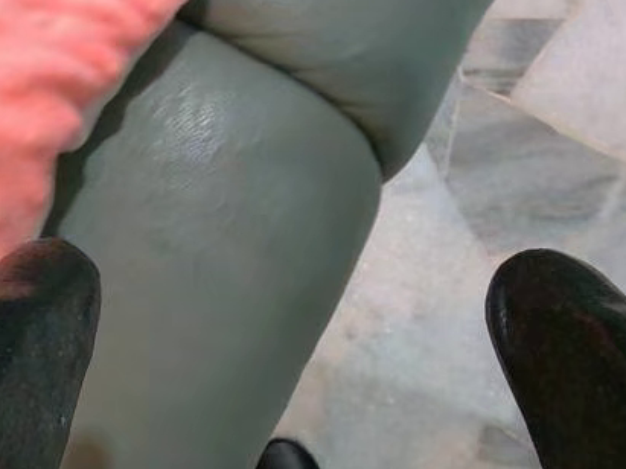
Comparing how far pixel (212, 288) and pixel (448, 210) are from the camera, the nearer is pixel (212, 288).
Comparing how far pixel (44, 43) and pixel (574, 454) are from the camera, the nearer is pixel (574, 454).
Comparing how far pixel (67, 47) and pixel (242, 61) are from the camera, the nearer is pixel (67, 47).
